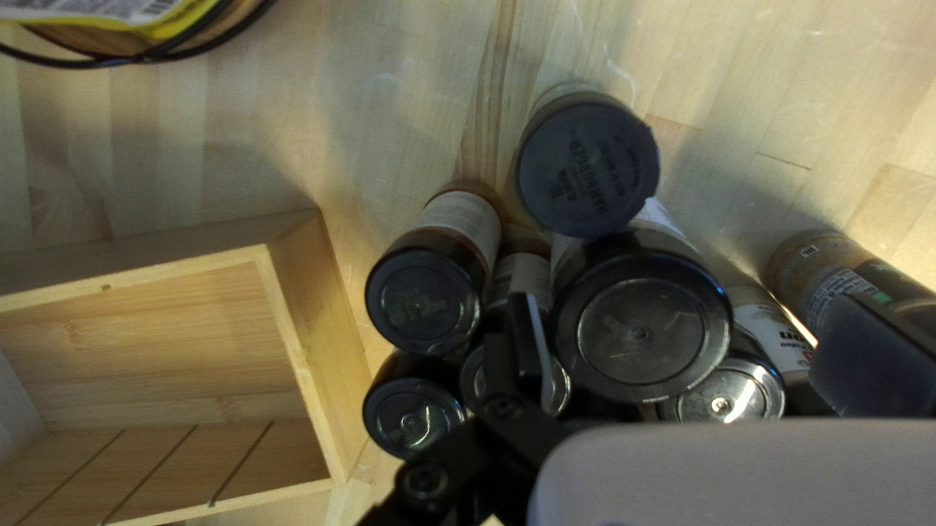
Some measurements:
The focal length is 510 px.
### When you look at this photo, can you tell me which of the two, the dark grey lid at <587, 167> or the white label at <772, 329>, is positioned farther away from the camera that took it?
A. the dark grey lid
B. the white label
B.

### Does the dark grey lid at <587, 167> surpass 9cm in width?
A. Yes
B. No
B.

